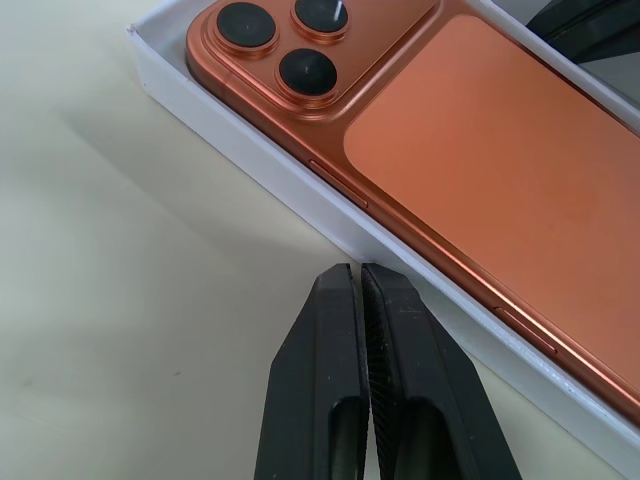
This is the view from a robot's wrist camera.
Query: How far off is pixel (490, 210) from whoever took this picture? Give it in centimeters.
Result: 9.2
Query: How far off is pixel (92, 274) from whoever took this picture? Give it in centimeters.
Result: 9.0
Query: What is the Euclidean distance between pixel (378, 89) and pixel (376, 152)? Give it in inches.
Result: 0.7
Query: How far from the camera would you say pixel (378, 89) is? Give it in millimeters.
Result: 97
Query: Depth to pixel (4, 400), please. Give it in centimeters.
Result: 8.0
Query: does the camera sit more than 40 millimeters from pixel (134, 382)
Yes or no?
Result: yes
